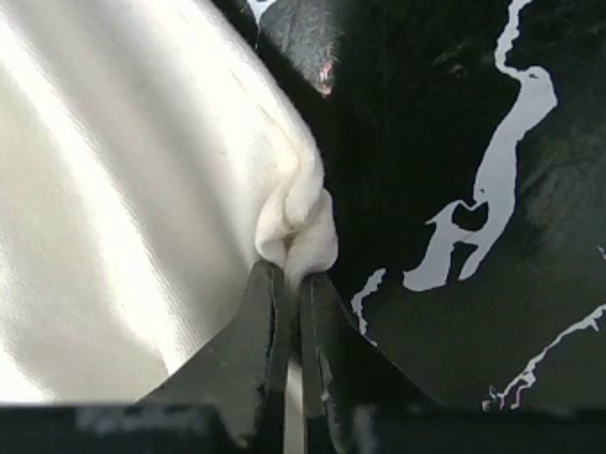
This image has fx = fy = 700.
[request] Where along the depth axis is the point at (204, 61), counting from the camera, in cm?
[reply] 13.3
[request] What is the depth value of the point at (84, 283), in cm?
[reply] 16.1
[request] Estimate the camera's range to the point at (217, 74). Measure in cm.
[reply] 13.4
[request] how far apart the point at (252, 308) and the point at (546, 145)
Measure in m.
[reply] 0.061
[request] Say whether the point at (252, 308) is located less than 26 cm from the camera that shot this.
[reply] Yes
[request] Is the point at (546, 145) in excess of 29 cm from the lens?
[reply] No
